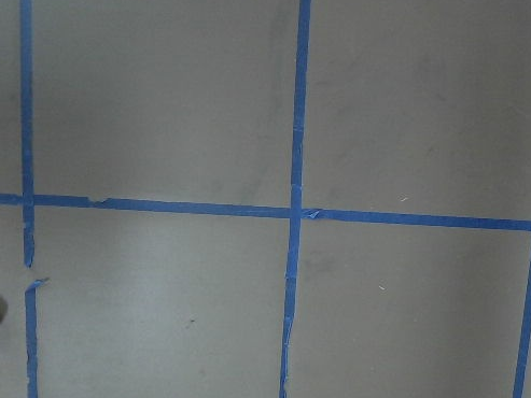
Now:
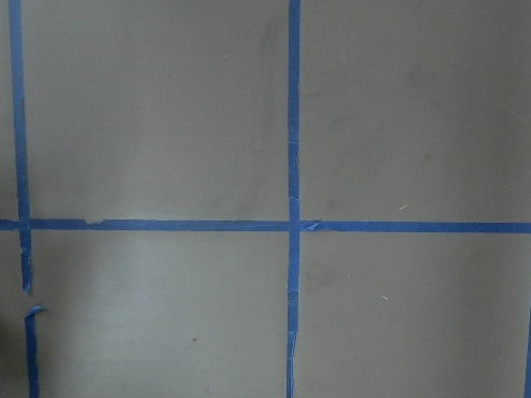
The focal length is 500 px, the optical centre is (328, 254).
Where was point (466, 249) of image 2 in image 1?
[465, 243]
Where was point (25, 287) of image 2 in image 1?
[26, 262]
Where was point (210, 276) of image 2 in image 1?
[210, 259]
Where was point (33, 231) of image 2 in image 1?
[37, 207]
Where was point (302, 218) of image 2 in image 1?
[303, 206]
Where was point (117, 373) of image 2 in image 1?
[115, 351]
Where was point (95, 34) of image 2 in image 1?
[104, 12]
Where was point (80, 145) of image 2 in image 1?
[85, 123]
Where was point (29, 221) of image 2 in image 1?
[33, 196]
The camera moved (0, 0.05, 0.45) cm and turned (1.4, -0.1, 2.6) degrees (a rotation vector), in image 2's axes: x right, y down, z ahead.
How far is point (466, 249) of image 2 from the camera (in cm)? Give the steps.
Match in image 1: (465, 243)
Lens distortion: small
Corrected for the turn = (465, 243) rotated by (-1.4, 0.1, -2.6) degrees = (466, 249)
Disparity in x = 466 - 466 = 0 px, too small to triangulate
Depth ≈ 47.9 cm
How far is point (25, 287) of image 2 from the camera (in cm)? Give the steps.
Match in image 1: (26, 262)
Lens distortion: small
Corrected for the turn = (26, 262) rotated by (-1.4, 0.1, -2.6) degrees = (28, 288)
Disparity in x = 28 - 25 = 3 px, too small to triangulate
Depth ≈ 45.8 cm
